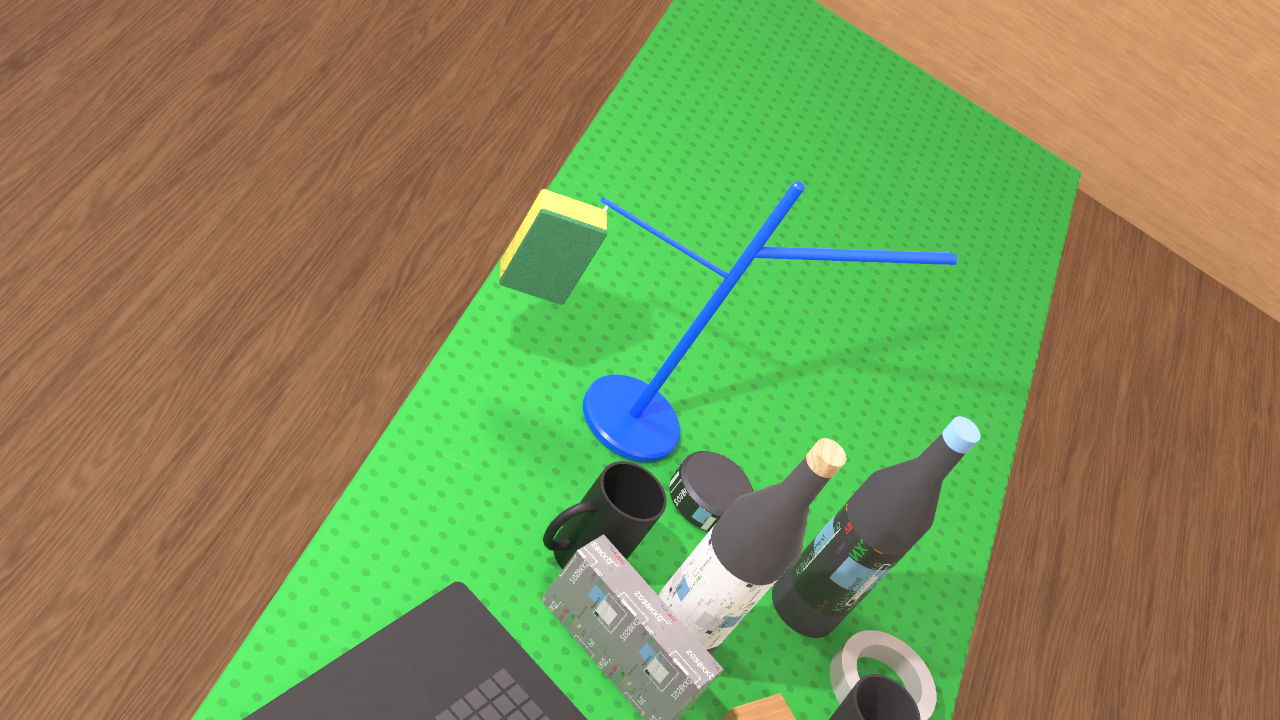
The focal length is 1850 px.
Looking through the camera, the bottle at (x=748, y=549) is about 1.64 m away.
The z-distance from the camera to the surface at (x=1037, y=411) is 3.90 m.
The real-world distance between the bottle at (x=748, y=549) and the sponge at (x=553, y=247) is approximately 0.34 m.
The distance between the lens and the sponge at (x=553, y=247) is 1.73 m.
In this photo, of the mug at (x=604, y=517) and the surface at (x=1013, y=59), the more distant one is the surface at (x=1013, y=59).
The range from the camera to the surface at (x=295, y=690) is 1.55 m.
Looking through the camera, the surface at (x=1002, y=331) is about 2.38 m away.
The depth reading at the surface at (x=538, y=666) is 1.68 m.
